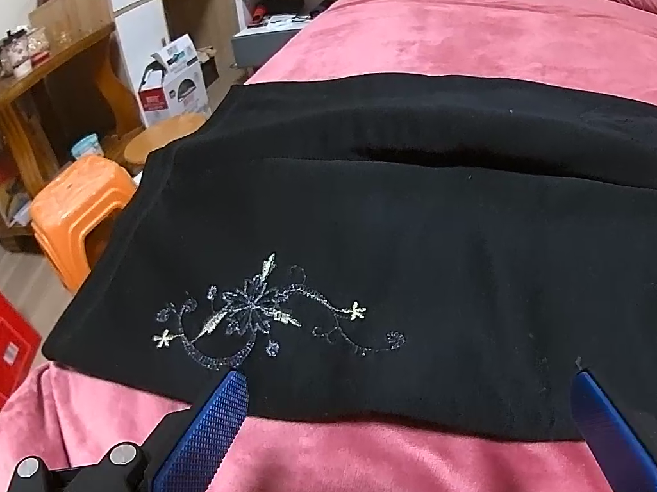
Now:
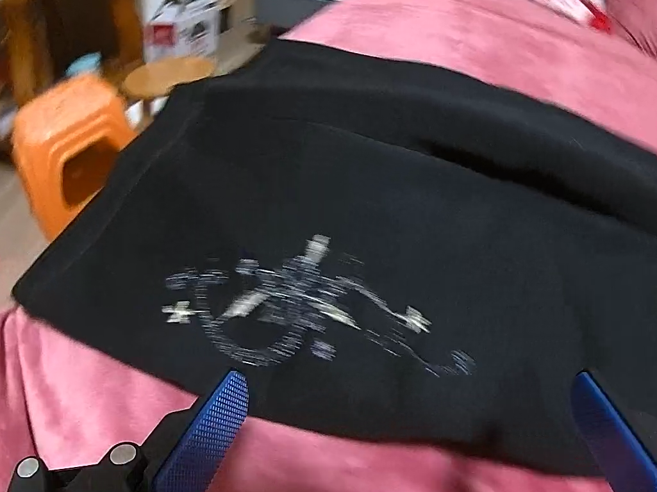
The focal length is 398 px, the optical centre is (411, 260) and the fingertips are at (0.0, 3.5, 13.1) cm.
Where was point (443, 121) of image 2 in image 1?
[377, 126]
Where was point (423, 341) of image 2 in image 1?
[361, 328]
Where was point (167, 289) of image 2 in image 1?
[158, 322]
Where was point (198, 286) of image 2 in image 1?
[177, 315]
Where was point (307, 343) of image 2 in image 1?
[261, 345]
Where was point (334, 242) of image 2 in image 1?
[281, 257]
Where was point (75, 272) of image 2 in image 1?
[89, 325]
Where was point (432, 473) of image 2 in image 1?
[376, 446]
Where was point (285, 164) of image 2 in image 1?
[242, 200]
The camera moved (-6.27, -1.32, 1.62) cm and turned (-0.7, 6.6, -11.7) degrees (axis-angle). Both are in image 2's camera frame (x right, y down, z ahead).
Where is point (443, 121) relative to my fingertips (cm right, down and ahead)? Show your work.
Match in image 1: (377, 126)
Lens distortion: small
With the camera's turn undone = (377, 126) rotated by (0.7, -6.6, 11.7) degrees = (359, 110)
Disparity in x = 359 − 443 = -84 px
Pixels from centre = 359 − 411 = -52 px
Depth = (focal length × move right − pixels from centre × move ahead) / disparity = (398 × (-6.27) − (-52) × 1.62) / (-84) = (-2495.46 − (-84.24)) / (-84) = -2411.22 / (-84) = 28.7 cm
Right of the camera ≈ 2.4 cm
Down from the camera ≈ -10.6 cm
From the fingertips = (right, down, depth) − fingertips = (2.4, -10.6, 28.7) − (0.0, 3.5, 13.1) = (2.4, -14.1, 15.6) cm
Is that point where the fingertips would close? no
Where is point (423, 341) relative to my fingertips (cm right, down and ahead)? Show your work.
Match in image 1: (361, 328)
Lens distortion: small
With the camera's turn undone = (361, 328) rotated by (0.7, -6.6, 11.7) degrees = (301, 308)
Disparity in x = 301 − 423 = -122 px
Pixels from centre = 301 − 411 = -110 px
Depth = (focal length × move right − pixels from centre × move ahead) / disparity = (398 × (-6.27) − (-110) × 1.62) / (-122) = (-2495.46 − (-178.2)) / (-122) = -2317.26 / (-122) = 19.0 cm
Right of the camera = (x − centre x) × depth / focal length = (423 − 411) × 19.0 / 398 = 0.6 cm
Down from the camera = (y − centre y) × depth / focal length = (341 − 260) × 19.0 / 398 = 3.9 cm
From the fingertips = (right, down, depth) − fingertips = (0.6, 3.9, 19.0) − (0.0, 3.5, 13.1) = (0.6, 0.4, 5.9) cm
Is that point where the fingertips would close? no
